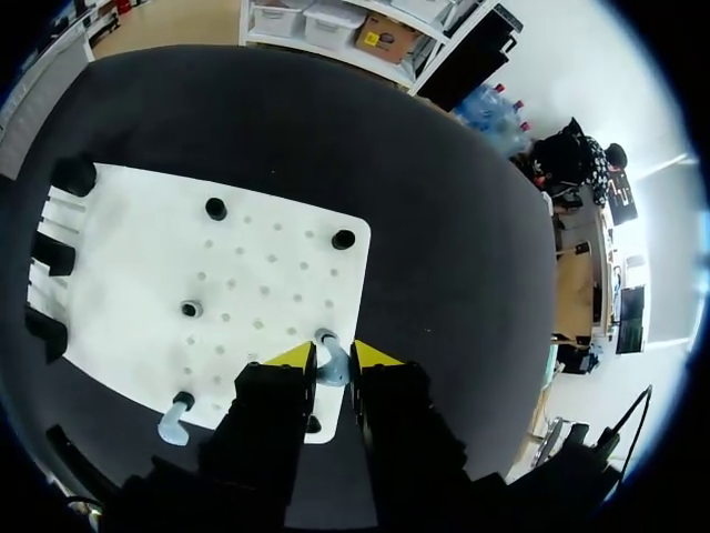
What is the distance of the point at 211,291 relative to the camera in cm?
12.0

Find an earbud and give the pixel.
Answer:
(328, 352)

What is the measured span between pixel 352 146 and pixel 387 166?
33mm

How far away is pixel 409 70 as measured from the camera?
1139 mm

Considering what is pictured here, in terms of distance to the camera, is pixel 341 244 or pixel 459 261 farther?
pixel 459 261

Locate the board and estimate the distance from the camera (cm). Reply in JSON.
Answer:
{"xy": [144, 222], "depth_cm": 11.0}

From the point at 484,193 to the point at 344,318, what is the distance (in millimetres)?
206

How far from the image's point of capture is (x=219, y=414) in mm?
108

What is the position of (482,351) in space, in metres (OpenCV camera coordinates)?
(0.137, 0.090, 0.186)

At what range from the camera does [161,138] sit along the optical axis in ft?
0.413

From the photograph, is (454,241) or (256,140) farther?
(454,241)

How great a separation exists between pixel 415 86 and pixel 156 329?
1.629m

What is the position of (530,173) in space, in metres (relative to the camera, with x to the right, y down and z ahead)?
(1.422, -0.638, 1.240)

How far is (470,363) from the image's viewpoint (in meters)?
0.179

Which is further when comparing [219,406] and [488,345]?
[488,345]

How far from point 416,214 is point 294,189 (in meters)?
0.098

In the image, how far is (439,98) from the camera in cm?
127.9

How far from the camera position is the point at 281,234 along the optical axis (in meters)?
0.138

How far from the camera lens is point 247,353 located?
12.1cm
